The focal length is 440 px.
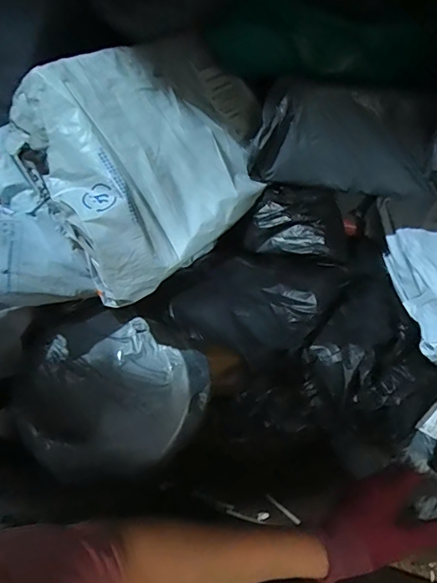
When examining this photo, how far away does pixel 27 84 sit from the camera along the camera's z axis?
1.505 ft

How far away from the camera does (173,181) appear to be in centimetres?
51.4

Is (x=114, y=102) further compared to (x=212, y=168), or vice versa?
(x=212, y=168)

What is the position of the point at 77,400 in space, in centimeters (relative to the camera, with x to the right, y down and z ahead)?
(-18.7, 14.4, 58.5)

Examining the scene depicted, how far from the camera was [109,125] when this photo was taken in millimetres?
470

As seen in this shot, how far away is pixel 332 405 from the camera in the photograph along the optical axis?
52.1 centimetres

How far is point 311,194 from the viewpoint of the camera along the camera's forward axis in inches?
21.94

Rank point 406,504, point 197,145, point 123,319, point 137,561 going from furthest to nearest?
point 123,319, point 197,145, point 406,504, point 137,561

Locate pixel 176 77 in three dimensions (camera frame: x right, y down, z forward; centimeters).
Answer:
(-5.3, -27.4, 55.9)

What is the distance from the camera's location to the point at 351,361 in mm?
499

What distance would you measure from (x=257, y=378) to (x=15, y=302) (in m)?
0.31

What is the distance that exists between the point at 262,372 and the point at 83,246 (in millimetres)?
268

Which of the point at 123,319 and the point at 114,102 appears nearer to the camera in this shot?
the point at 114,102

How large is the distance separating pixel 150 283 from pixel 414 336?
14.31 inches

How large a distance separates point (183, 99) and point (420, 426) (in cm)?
52.2

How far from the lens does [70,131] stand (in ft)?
1.48

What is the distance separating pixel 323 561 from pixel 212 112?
1.758ft

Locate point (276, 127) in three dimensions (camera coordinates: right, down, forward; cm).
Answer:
(6.9, -19.6, 52.3)

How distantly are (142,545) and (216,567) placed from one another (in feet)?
0.24

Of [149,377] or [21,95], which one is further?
[149,377]

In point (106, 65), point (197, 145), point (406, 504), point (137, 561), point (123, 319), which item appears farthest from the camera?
point (123, 319)

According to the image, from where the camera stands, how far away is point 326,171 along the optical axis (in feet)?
1.82

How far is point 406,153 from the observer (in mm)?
531
